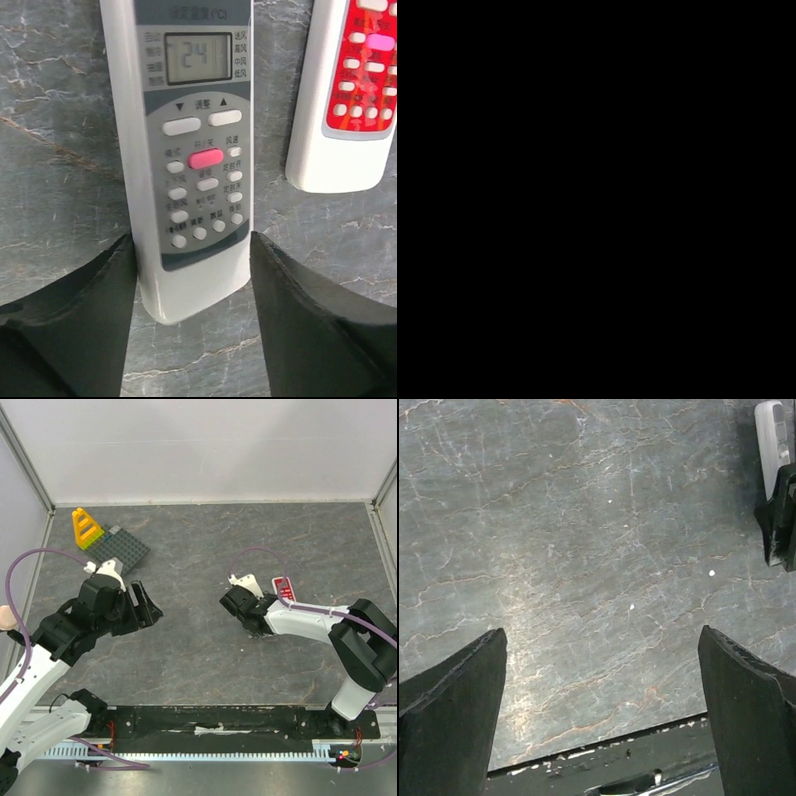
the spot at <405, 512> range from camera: 28.6 cm.
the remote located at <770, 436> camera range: 41.9 cm.
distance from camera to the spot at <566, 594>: 35.1 cm.
